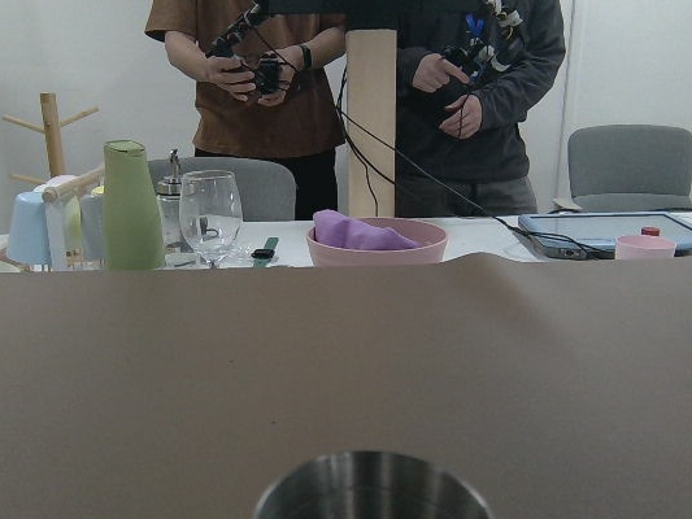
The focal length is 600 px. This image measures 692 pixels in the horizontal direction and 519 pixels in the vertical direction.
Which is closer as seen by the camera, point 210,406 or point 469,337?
point 210,406

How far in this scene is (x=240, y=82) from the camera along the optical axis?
149.2 centimetres

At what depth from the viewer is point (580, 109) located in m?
2.571

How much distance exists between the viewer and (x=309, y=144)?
1660mm

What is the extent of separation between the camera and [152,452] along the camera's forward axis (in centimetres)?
33.5

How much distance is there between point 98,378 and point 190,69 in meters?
1.305

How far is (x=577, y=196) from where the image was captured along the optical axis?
226.4 cm

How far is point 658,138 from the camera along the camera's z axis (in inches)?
86.63

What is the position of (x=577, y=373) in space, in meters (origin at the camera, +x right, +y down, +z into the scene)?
(0.161, 0.079, 0.428)

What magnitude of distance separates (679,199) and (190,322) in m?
2.201

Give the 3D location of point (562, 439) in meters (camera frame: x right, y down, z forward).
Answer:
(0.124, 0.103, 0.350)

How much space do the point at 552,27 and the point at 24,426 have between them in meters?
1.492

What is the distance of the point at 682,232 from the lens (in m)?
1.102

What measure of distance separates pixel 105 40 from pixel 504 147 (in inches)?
64.78

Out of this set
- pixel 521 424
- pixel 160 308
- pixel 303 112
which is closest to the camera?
pixel 521 424

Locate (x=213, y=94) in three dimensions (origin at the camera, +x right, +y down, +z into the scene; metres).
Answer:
(-0.356, -0.445, 1.610)

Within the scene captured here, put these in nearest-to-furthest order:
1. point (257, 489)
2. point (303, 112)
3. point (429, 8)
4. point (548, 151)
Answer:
1. point (257, 489)
2. point (429, 8)
3. point (303, 112)
4. point (548, 151)

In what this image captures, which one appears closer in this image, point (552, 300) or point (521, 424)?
point (521, 424)

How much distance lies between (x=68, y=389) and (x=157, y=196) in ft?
1.610

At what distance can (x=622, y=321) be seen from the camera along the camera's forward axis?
0.519 m

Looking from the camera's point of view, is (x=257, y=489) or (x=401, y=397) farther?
(x=401, y=397)

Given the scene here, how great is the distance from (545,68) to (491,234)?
0.544 meters

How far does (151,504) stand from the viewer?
0.964 feet
